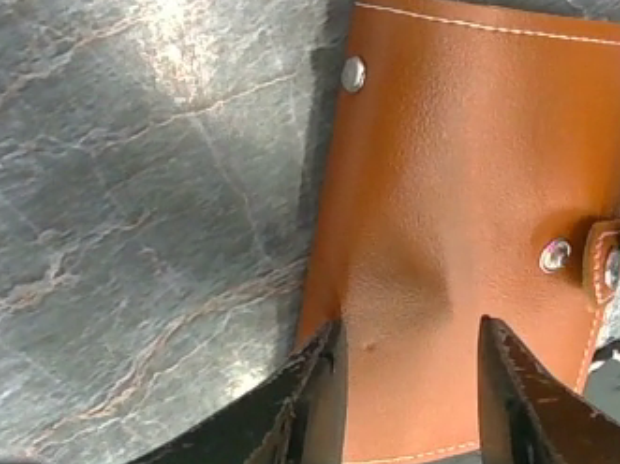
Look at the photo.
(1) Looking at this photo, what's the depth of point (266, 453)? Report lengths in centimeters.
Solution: 8.5 cm
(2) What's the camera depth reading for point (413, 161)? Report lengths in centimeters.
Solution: 14.1 cm
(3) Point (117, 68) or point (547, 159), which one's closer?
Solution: point (117, 68)
